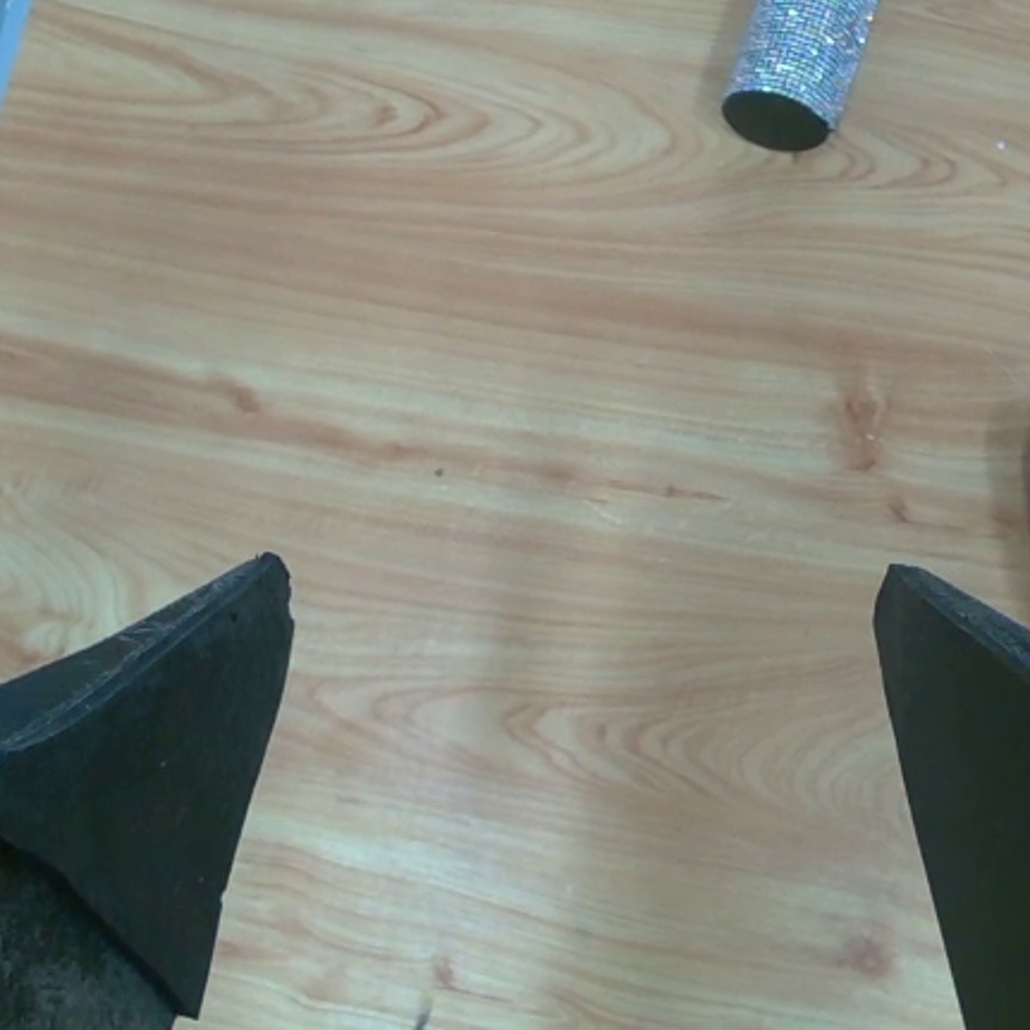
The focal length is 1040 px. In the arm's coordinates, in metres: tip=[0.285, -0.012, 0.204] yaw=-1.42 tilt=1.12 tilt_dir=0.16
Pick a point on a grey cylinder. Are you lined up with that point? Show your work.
Grey cylinder: pixel (801, 44)
Where the gripper would land if lowered straight down: (590, 656)
Gap right in the image: about 0.066 m
Gap up in the image: about 0.196 m
Image right, in the arm's axes = (cos(yaw), sin(yaw)) = (cos(-1.42), sin(-1.42)) = (0.150, -0.989)
Image up, in the arm's axes = (-sin(yaw), cos(yaw)) = (0.989, 0.150)
Move = gap right * image right + gap up * image up = 0.066 * (0.150, -0.989) + 0.196 * (0.989, 0.150) = (0.204, -0.036) m
Goal = tip + move = (0.285, -0.012) + (0.204, -0.036) = (0.489, -0.048) m
Distance to move = sqrt(0.204^2 + (-0.036)^2) = 0.207 m
Lined up (within 0.02 m)? 0.207 >= 0.02, so no
